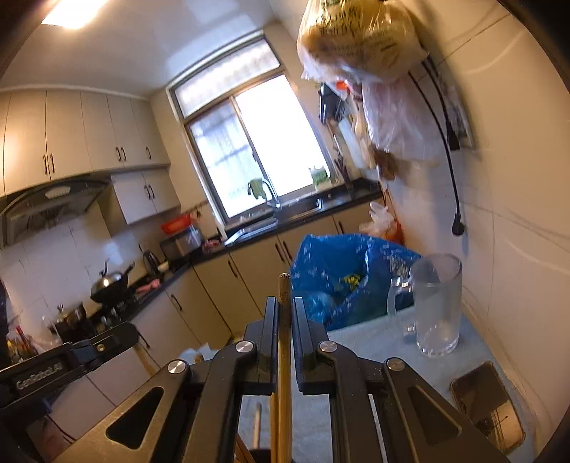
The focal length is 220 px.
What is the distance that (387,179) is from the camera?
2.655 feet

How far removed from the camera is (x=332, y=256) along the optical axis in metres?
0.68

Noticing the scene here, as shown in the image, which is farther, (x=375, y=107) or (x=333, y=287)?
(x=333, y=287)

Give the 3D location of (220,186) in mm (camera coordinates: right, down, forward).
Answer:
(-593, -589, 2054)

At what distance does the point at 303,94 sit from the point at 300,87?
72mm

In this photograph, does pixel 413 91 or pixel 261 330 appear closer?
pixel 261 330

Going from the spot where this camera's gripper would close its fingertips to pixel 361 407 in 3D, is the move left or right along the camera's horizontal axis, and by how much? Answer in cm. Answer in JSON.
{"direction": "right", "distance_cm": 2.3}

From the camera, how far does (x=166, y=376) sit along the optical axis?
0.190 feet

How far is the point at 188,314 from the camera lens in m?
1.38

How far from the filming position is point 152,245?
6.032ft

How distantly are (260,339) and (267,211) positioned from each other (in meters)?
1.88

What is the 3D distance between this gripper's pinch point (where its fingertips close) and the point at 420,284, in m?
0.22

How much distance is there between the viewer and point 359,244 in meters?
0.67

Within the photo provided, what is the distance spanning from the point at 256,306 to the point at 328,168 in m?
1.28

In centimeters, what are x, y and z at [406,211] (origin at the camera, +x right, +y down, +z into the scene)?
(55.8, -15.5, 85.5)

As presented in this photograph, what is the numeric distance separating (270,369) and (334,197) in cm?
159.6

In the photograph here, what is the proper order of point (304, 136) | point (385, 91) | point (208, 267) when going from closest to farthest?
point (385, 91) → point (208, 267) → point (304, 136)

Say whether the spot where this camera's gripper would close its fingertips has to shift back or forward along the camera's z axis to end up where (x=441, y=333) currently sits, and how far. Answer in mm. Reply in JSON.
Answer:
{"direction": "forward", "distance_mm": 118}

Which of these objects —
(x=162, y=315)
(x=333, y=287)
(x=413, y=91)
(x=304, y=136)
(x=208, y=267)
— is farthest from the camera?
(x=304, y=136)

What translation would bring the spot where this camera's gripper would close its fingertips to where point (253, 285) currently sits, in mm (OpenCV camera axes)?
(-195, 245, 1421)

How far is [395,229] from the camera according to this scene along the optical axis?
101.8cm

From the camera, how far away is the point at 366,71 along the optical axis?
0.29 m

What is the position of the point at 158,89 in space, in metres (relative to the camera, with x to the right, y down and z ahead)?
(-1.305, -1.676, 1.607)

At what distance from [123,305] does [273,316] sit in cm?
144.4

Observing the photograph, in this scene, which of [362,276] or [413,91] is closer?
[413,91]

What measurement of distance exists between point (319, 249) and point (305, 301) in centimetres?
17.0

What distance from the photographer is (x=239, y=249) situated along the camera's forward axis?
4.817ft
